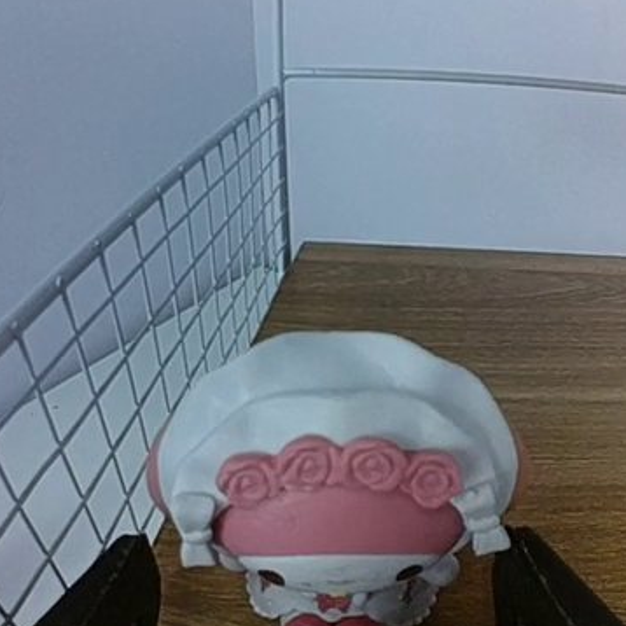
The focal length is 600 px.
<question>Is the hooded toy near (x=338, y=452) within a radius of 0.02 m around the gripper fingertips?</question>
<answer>No.</answer>
